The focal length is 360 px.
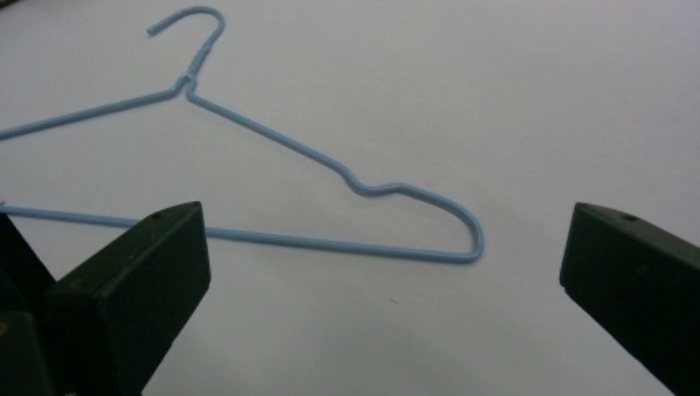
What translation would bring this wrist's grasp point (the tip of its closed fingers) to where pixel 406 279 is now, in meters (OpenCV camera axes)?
(0.020, 0.035, 0.071)

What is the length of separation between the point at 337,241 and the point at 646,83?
23.5 centimetres

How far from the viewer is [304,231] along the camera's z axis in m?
0.199

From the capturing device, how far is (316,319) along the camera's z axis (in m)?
0.175

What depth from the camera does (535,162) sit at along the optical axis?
214 mm

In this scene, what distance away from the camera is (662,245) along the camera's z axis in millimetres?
69

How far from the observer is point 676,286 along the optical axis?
6.6 cm

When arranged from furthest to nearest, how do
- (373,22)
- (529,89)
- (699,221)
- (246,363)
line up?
1. (373,22)
2. (529,89)
3. (699,221)
4. (246,363)

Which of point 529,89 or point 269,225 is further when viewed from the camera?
point 529,89

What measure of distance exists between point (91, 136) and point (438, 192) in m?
0.231

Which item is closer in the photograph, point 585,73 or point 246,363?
point 246,363

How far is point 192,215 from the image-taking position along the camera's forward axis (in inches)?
3.19

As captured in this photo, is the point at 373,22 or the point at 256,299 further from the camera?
the point at 373,22

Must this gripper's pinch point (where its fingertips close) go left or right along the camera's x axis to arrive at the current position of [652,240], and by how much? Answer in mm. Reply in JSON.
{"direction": "right", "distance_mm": 52}

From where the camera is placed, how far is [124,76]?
26.7cm

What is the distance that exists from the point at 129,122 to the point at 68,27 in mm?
135

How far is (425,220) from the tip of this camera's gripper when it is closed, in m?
0.093

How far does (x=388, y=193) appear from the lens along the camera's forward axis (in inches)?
8.19

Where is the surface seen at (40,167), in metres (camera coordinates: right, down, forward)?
(-0.199, -0.019, 0.229)

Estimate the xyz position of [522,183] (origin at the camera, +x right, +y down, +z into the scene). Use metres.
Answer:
(0.100, -0.008, 0.207)

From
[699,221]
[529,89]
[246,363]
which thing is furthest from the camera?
[529,89]

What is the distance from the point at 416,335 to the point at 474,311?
3.1 centimetres

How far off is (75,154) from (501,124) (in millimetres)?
277

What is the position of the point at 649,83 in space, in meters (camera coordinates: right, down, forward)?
(0.203, -0.077, 0.241)

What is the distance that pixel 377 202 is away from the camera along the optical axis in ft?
0.676

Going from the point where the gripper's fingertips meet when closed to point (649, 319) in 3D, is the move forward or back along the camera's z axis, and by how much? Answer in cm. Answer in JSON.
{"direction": "back", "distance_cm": 4.1}

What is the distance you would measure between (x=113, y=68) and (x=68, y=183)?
0.103 m
